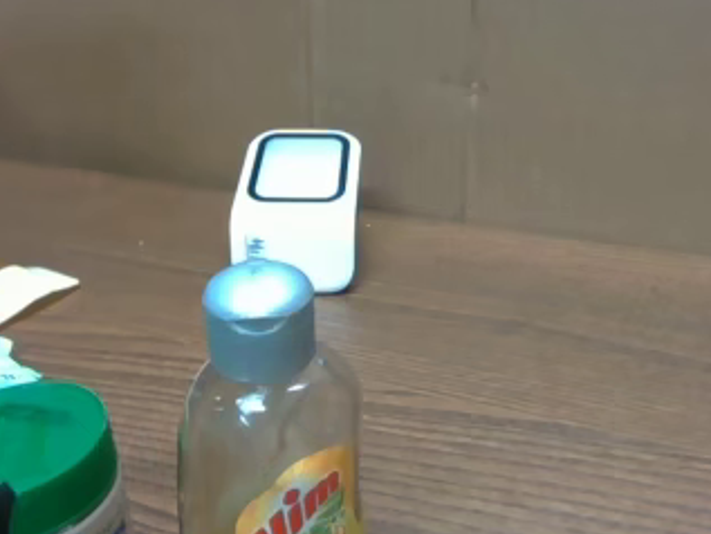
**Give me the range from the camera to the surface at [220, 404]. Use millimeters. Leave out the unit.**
210

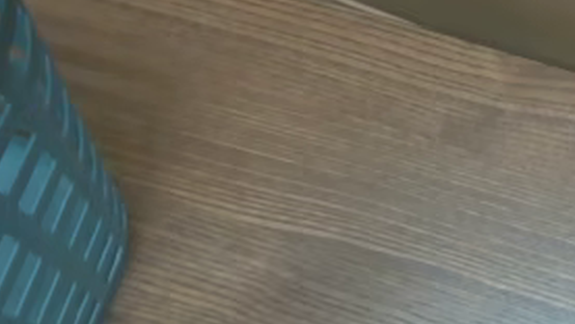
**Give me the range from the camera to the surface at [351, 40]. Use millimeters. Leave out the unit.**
480

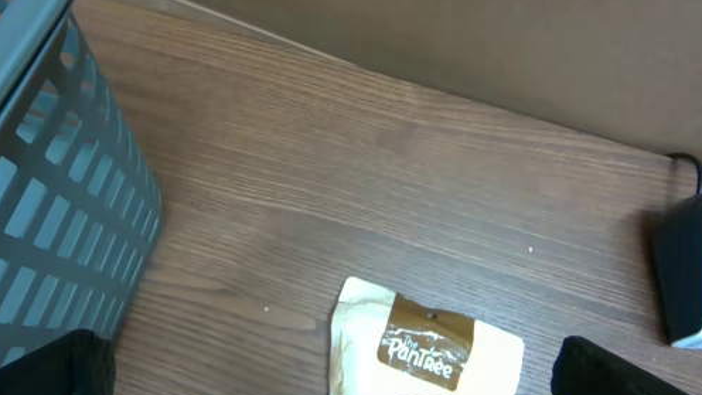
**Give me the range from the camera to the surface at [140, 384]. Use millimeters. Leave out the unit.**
361

